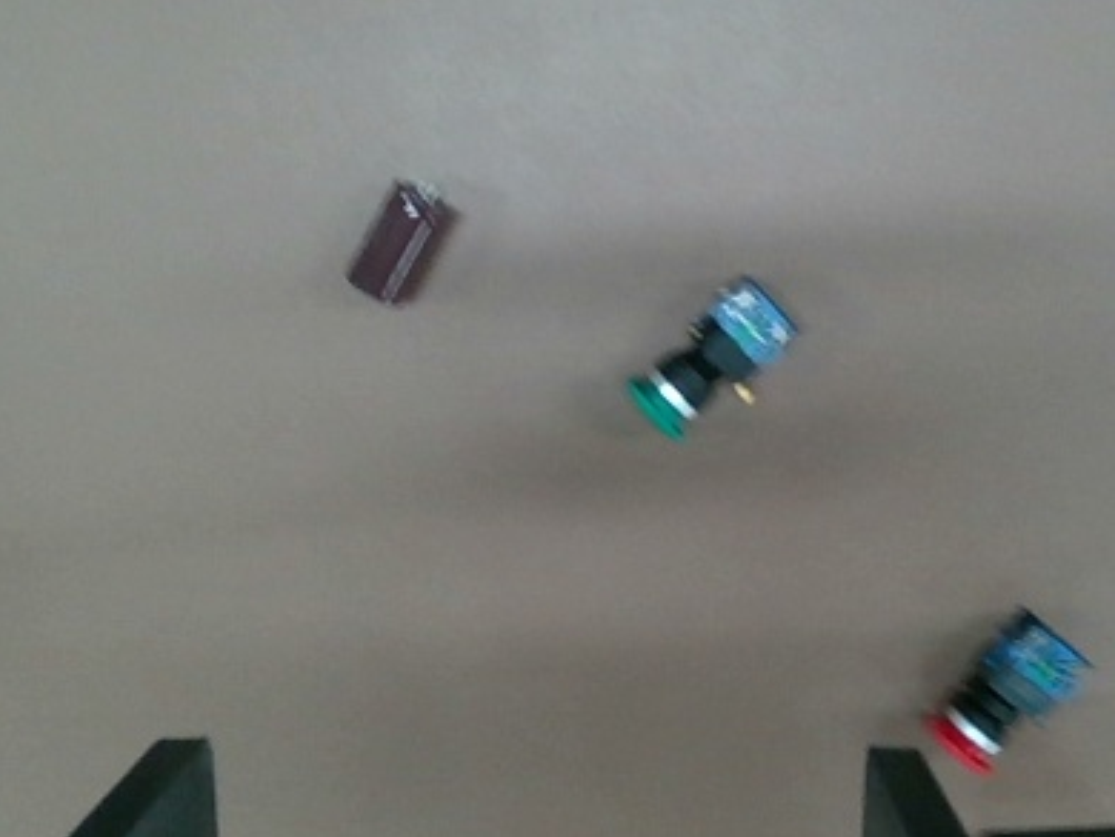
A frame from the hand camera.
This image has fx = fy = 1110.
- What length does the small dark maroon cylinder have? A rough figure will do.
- 2 in
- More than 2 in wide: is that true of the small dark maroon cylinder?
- no
